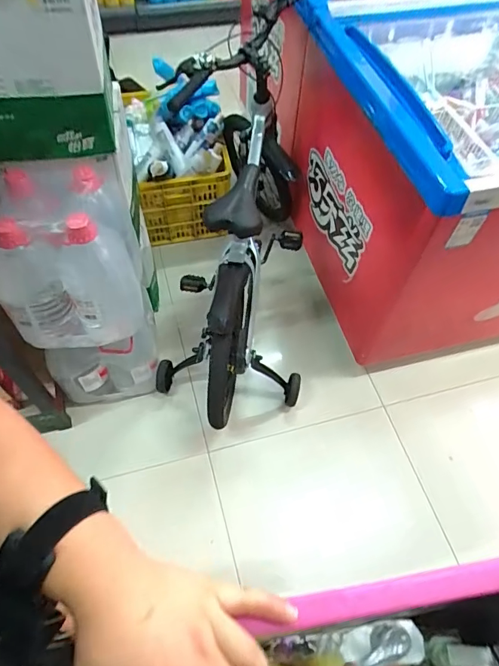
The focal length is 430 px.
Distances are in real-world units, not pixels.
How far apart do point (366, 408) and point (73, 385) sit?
0.910 m

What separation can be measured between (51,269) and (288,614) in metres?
0.847

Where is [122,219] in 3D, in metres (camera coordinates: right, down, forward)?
(-0.316, -0.279, 1.082)

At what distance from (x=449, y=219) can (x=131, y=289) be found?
74.8 cm

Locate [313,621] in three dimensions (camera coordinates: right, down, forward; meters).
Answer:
(0.048, 0.217, 0.318)

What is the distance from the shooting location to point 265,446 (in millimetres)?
1360

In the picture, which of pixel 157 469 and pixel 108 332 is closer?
pixel 108 332

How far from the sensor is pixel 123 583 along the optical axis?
28.2 cm

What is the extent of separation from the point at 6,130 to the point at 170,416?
887mm

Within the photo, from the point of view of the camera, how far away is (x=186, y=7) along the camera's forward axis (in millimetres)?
2199

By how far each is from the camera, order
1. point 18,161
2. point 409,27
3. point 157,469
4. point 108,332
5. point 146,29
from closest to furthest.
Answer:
point 18,161 → point 108,332 → point 157,469 → point 409,27 → point 146,29

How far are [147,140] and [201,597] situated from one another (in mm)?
1586

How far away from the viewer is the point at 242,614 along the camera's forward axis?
311 mm

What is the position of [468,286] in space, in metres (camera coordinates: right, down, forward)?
(0.572, -0.119, 1.150)

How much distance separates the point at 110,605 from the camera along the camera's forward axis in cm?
26.9

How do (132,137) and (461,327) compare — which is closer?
(461,327)

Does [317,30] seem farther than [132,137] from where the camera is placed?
No

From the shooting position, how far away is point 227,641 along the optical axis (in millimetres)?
292

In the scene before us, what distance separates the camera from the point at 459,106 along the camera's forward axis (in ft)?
4.290

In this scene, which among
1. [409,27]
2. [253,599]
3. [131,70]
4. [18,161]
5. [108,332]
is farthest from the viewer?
[131,70]

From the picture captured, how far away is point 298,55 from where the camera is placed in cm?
142.2

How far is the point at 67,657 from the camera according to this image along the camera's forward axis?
300 millimetres

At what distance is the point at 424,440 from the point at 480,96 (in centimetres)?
115.0
